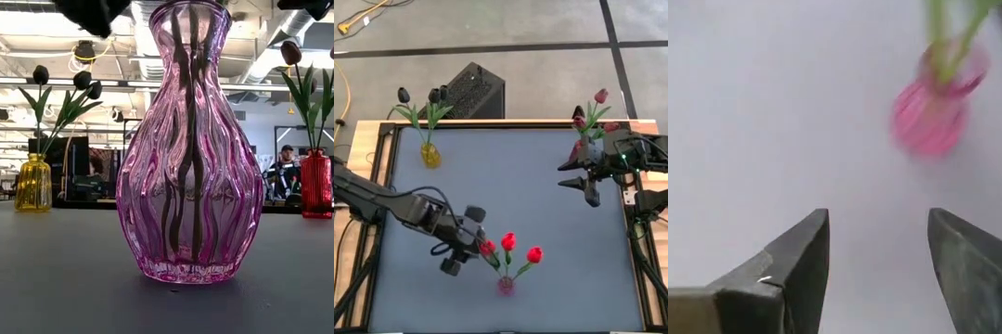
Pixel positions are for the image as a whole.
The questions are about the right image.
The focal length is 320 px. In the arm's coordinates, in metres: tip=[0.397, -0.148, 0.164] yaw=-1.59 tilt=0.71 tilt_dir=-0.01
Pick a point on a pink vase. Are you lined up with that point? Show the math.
Pink vase: pixel (930, 111)
Spot straight below the gripper: (865, 260)
Gap right in the image ≈ 0.041 m
Gap up in the image ≈ 0.086 m
Image right, in the arm's axes = (cos(yaw), sin(yaw)) = (cos(-1.59), sin(-1.59)) = (-0.019, -1.000)
Image up, in the arm's axes = (-sin(yaw), cos(yaw)) = (1.000, -0.019)
Move = gap right * image right + gap up * image up = 0.041 * (-0.019, -1.000) + 0.086 * (1.000, -0.019) = (0.085, -0.043) m
Goal = tip + move = (0.397, -0.148) + (0.085, -0.043) = (0.482, -0.191) m
Length of the move = sqrt(0.085^2 + (-0.043)^2) = 0.095 m
Lined up (within 0.02 m)? 0.095 >= 0.02, so no
